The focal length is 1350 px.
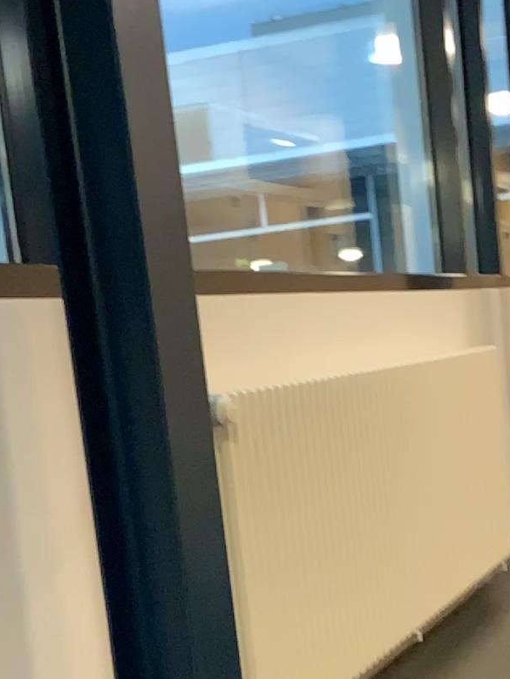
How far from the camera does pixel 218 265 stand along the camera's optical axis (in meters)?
3.10

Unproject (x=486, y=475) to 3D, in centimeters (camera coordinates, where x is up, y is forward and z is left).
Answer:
(-45, 441, -76)

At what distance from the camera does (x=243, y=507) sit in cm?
277

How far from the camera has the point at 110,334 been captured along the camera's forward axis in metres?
2.22

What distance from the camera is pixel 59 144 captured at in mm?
2398

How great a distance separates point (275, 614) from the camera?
2845 millimetres

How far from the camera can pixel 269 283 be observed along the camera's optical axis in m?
3.27

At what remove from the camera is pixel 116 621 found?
7.16 feet

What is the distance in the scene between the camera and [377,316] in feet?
13.2

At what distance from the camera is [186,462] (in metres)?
2.18
